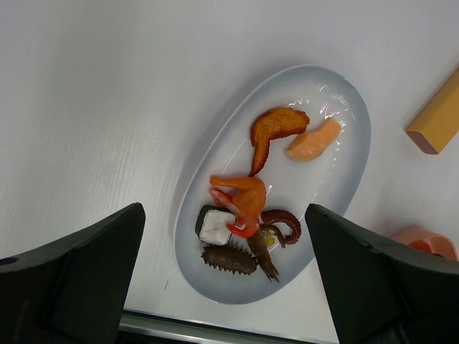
Input: For the white plate located at column 337, row 186 and the orange shrimp located at column 247, row 197, which is farther from the gripper's fingertips?
Output: the white plate
Input: Which of the two, the yellow-orange flat bar located at column 437, row 122 or the dark-and-white cube located at column 215, row 226, is farther from the gripper's fingertips right now?
Output: the yellow-orange flat bar
